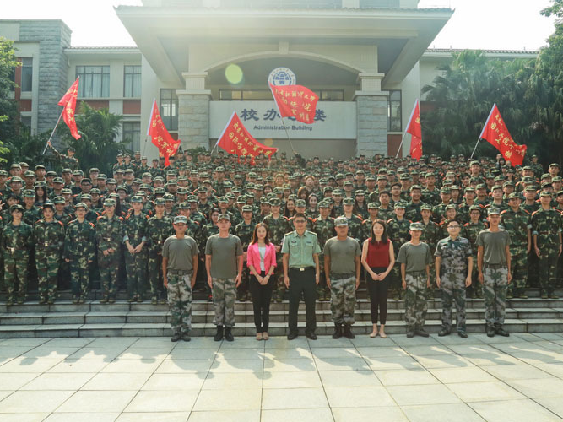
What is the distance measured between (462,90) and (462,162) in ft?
33.9

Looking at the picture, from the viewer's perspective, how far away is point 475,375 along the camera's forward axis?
4.66 metres

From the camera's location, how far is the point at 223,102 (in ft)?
60.4

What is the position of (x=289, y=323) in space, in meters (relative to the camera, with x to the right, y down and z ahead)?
(0.13, 1.83, 6.28)

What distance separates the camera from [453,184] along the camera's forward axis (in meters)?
9.48

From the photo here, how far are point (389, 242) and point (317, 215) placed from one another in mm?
2095

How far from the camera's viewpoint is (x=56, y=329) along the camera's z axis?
21.2 ft

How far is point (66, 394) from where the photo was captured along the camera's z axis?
4.28 meters

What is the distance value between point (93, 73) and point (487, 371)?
95.1 ft

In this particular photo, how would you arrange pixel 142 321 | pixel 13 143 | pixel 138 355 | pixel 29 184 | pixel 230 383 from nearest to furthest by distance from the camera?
1. pixel 230 383
2. pixel 138 355
3. pixel 142 321
4. pixel 29 184
5. pixel 13 143

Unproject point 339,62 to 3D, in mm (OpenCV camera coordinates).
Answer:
(2793, -7085, 18466)

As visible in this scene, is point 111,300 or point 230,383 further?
point 111,300

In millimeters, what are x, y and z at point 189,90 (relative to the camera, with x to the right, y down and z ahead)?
(-4272, -5597, 18146)

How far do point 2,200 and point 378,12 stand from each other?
50.2 feet

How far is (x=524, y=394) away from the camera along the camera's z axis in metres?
4.09

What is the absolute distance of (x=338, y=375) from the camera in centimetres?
473

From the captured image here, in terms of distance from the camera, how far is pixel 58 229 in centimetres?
726

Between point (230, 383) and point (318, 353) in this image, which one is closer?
point (230, 383)

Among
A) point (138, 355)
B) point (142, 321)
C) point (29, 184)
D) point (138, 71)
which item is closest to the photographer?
point (138, 355)

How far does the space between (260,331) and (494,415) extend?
11.6 feet

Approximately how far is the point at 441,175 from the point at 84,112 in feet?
61.7

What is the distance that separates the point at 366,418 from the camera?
12.0 feet

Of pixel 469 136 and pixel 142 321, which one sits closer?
pixel 142 321
